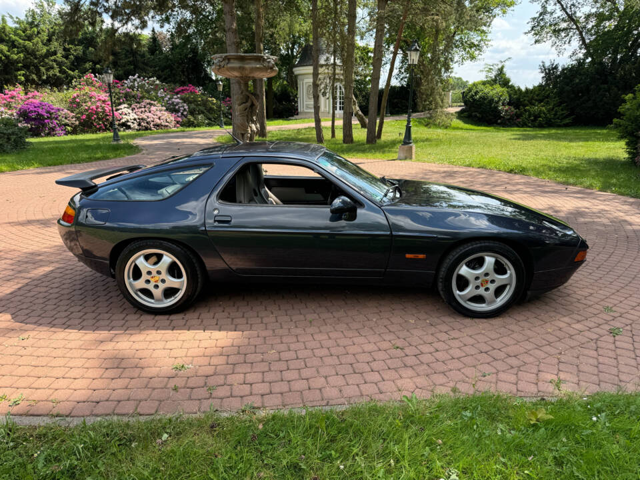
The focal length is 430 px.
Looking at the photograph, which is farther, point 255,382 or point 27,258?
point 27,258

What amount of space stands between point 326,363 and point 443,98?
20.5 meters

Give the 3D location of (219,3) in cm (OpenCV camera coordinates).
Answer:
(-568, -1339, 2412)

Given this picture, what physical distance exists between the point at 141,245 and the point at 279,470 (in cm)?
240

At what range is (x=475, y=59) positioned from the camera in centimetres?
4466

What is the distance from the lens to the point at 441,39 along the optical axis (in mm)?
19453

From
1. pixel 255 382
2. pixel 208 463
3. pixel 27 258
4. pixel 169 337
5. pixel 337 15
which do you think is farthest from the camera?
pixel 337 15

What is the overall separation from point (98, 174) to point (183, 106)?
2878cm

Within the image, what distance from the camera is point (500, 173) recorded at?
12.3 m

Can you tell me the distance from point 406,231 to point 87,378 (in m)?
2.74

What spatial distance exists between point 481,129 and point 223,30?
18467 mm

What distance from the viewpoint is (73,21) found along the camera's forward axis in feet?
59.1

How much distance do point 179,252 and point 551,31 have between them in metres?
44.4

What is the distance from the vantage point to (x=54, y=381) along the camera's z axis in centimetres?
303

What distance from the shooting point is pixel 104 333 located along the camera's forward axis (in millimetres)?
3676

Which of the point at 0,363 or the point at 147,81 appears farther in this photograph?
the point at 147,81

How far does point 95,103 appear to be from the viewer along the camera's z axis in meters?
25.5

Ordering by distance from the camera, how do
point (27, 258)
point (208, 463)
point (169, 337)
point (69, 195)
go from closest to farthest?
point (208, 463), point (169, 337), point (27, 258), point (69, 195)

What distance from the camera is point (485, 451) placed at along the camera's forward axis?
2.36 meters

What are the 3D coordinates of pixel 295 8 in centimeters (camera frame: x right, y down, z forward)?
(-124, -1148, 2109)

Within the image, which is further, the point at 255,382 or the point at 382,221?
the point at 382,221

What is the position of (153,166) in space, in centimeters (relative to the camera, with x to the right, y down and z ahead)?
(-166, -73, 424)

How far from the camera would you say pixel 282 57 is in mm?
41531
